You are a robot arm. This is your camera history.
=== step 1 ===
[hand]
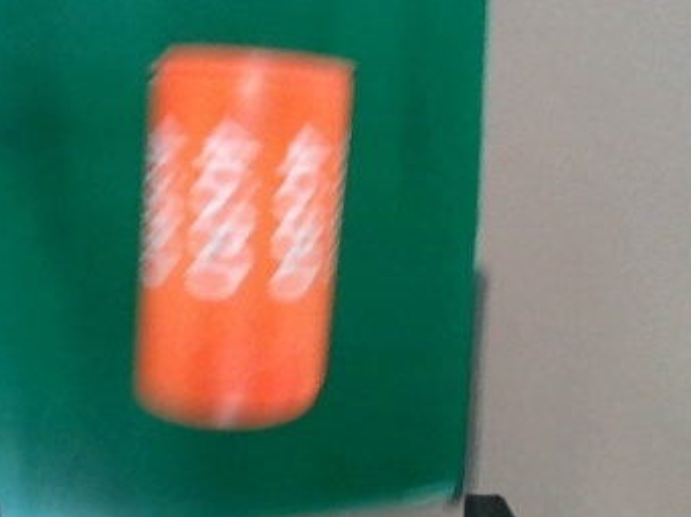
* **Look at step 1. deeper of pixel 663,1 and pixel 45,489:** pixel 663,1
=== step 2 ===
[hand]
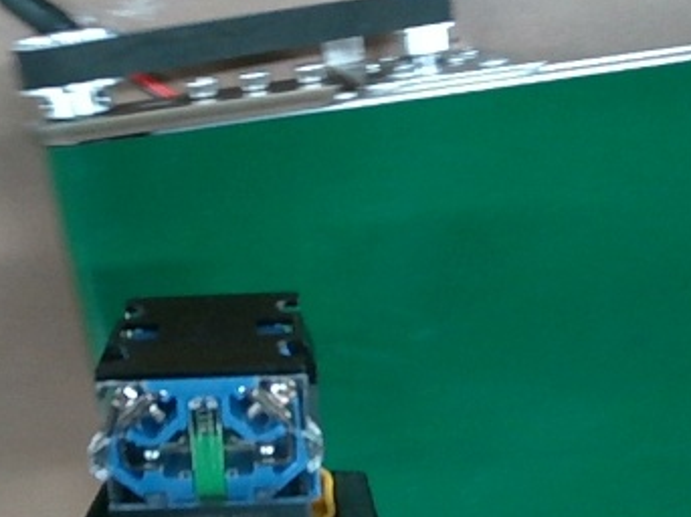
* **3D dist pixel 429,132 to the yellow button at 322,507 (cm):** 10.6
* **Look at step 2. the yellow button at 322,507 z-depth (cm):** 14.0
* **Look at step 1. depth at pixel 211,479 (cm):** 22.7
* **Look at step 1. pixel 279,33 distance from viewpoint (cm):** 20.0
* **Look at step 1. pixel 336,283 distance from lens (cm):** 22.2
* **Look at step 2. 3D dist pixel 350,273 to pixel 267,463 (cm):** 9.7
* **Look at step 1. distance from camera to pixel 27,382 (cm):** 20.3
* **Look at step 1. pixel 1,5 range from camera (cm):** 17.9
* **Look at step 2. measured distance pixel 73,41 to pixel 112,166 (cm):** 3.3
